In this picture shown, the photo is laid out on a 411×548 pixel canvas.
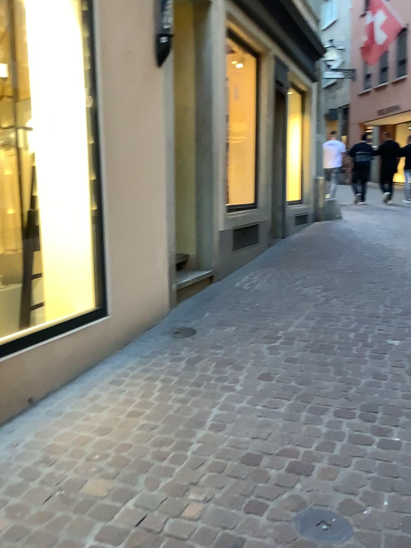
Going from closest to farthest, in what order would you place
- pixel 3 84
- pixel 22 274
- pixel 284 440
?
pixel 284 440 → pixel 22 274 → pixel 3 84

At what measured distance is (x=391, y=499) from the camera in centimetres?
211

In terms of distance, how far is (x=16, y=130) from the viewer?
4.36m

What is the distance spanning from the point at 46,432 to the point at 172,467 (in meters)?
0.69

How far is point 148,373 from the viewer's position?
347 centimetres

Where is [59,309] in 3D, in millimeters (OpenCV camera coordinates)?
(-975, 238, 3815)

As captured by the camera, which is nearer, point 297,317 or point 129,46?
point 129,46

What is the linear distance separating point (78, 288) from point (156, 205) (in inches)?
43.3

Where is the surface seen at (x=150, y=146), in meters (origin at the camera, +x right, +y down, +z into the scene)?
(-0.42, -0.97, 4.33)

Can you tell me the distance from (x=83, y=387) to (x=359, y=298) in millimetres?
2727

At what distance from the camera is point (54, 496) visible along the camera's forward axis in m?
2.16

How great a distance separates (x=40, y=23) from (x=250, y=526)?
124 inches

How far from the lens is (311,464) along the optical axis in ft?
7.75

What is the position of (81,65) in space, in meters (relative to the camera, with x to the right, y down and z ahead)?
(-0.77, -1.29, 3.51)

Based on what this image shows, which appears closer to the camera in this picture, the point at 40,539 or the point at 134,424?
the point at 40,539

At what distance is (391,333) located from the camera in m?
4.04

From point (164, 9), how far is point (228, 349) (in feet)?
8.60

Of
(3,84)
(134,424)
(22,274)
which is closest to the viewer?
(134,424)

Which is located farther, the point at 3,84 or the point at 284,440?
the point at 3,84

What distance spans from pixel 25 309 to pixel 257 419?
6.24 ft

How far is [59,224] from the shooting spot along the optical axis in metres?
3.73

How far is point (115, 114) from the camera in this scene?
3.93 m

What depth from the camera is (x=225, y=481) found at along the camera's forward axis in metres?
2.26
